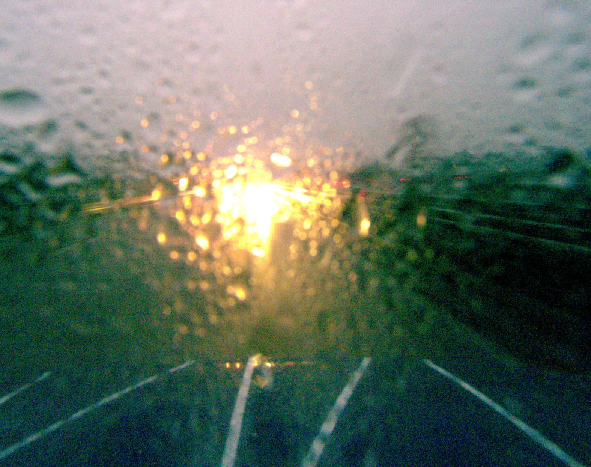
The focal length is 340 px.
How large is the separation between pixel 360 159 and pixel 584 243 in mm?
4346

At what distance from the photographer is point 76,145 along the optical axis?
29470 mm

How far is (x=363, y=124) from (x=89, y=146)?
3068cm

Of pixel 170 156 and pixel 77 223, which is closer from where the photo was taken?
pixel 77 223

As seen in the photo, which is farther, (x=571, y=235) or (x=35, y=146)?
(x=35, y=146)

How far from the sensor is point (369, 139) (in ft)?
27.1

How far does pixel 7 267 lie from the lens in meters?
6.77

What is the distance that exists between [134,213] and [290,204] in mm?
10076

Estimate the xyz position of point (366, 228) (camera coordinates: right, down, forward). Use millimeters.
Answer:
(1998, -189, 10428)

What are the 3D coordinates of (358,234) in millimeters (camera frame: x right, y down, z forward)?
(1675, -6, 9931)

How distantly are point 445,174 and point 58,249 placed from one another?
32.5ft

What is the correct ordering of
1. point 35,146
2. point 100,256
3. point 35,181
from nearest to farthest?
1. point 100,256
2. point 35,181
3. point 35,146

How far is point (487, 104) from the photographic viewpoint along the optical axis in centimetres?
731

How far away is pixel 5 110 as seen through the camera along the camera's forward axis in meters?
19.5

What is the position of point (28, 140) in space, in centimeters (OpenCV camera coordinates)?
(-1876, -636, 2118)

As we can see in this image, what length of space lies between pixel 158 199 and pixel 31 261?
887 inches

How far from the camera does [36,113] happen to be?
20.7m

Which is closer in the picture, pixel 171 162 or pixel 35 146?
pixel 35 146

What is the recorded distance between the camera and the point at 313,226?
12398 millimetres

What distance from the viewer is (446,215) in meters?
8.24

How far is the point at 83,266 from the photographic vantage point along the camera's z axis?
6873mm

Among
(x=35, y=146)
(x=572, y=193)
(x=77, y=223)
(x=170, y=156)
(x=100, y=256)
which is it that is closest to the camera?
(x=100, y=256)

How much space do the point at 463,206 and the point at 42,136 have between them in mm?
25532
